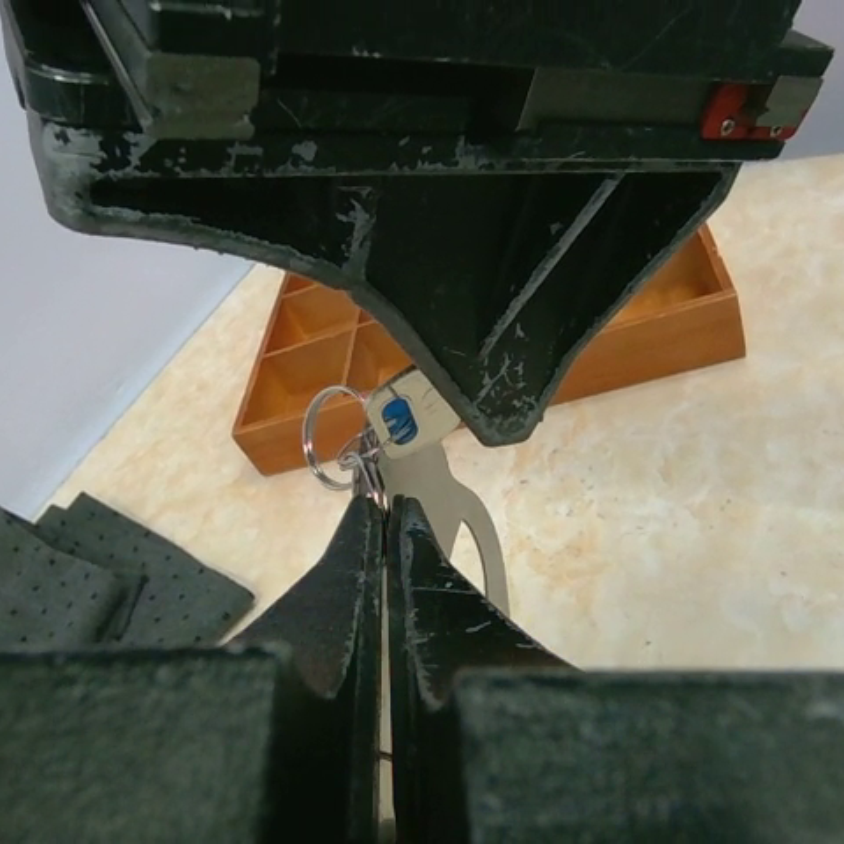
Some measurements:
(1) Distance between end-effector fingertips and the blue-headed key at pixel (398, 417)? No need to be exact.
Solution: Estimated at 2 cm.
